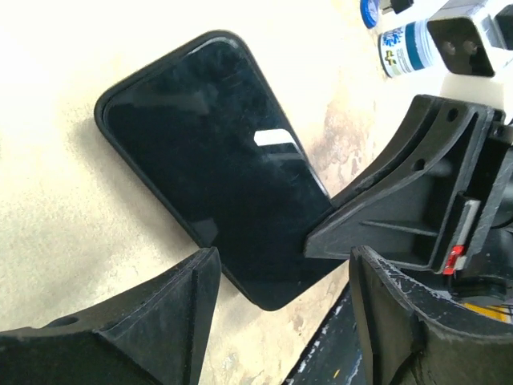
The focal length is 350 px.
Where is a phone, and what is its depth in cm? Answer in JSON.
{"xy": [191, 119], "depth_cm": 15.6}
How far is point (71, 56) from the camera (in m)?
0.156
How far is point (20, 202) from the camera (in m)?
0.136
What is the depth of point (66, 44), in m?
0.155
